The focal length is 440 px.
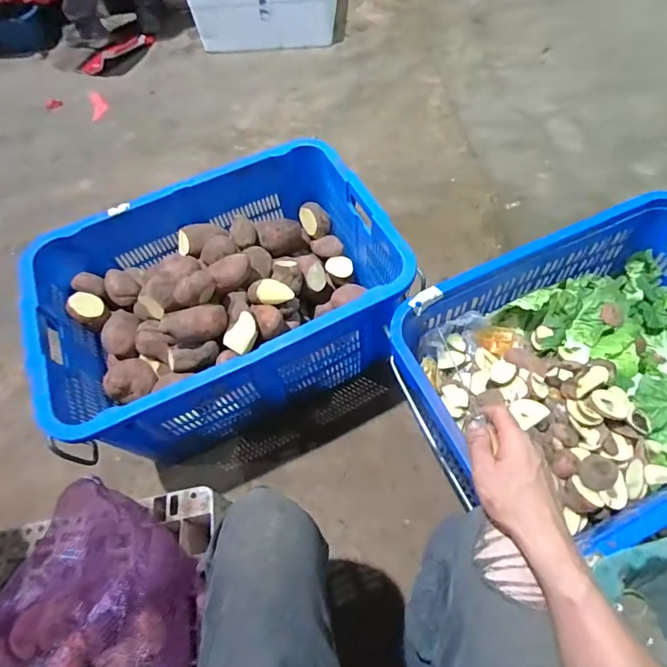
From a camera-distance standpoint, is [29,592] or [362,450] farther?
[362,450]

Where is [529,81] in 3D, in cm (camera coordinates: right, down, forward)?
(69.3, -89.3, 151.3)

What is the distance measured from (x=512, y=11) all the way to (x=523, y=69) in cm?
47.8

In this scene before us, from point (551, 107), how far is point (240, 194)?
1145 millimetres

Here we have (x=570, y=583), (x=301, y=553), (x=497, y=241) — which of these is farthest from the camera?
(x=497, y=241)

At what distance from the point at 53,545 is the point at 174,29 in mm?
2173

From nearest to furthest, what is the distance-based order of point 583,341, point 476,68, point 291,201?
point 583,341 → point 291,201 → point 476,68

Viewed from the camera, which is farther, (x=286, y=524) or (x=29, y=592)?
(x=29, y=592)

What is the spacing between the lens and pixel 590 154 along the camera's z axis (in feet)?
4.558

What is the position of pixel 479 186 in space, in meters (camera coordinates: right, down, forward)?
(0.454, -0.456, 1.343)

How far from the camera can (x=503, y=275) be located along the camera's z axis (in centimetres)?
81.0

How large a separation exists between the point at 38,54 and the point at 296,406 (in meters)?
1.974

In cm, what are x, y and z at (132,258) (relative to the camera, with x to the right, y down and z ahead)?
(-44.5, -16.8, 99.2)

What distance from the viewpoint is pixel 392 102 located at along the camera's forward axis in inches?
61.06

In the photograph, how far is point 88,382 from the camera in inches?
34.81

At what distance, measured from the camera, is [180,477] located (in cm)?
100.8

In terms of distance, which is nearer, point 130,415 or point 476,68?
point 130,415

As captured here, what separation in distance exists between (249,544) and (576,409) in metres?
0.602

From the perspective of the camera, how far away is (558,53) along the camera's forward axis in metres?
1.602

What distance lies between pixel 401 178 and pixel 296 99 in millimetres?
587

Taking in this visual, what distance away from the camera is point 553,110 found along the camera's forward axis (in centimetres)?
144.6

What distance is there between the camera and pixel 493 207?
1283mm

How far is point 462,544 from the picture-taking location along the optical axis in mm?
485
